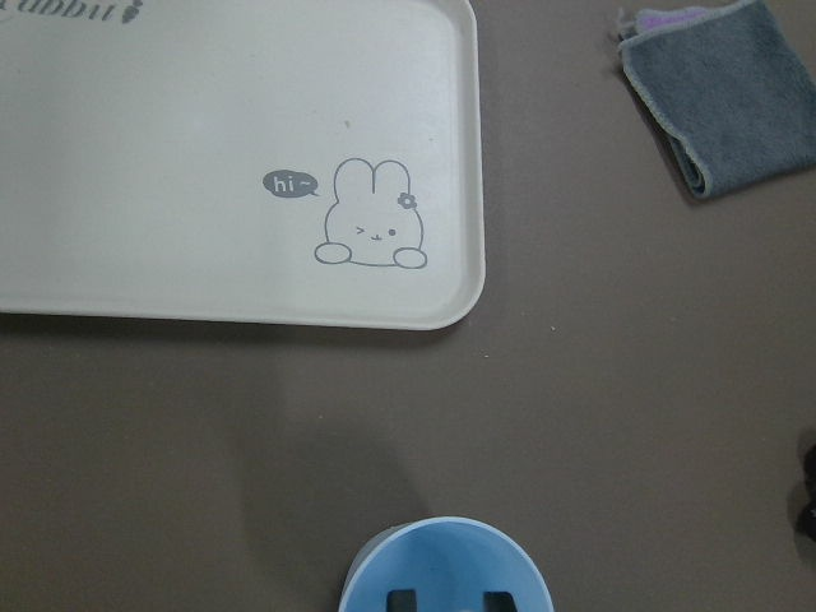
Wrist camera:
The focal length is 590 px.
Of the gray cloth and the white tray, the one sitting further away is the gray cloth.
